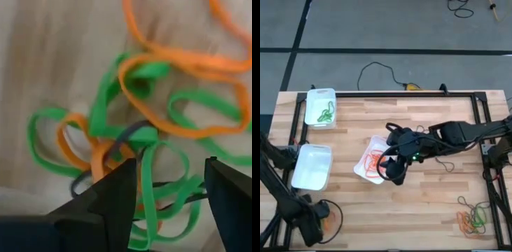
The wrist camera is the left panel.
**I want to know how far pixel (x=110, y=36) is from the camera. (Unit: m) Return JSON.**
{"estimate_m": 0.106}

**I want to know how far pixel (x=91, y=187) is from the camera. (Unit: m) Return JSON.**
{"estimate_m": 0.076}

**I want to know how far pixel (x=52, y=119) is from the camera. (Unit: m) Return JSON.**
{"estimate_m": 0.124}

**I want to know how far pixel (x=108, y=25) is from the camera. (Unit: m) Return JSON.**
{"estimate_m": 0.104}

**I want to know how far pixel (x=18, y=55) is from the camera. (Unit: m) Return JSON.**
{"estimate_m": 0.110}

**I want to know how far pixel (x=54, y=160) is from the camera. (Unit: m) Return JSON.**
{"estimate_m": 0.136}

